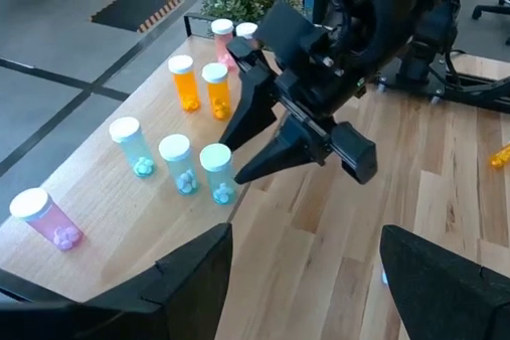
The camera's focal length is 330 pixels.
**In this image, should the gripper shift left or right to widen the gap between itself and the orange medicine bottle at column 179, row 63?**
right

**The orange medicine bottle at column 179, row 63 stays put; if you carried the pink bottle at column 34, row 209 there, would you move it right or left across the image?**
right

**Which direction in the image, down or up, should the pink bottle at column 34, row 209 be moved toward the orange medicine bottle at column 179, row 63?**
up

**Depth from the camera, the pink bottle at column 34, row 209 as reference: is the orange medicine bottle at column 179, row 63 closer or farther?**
farther

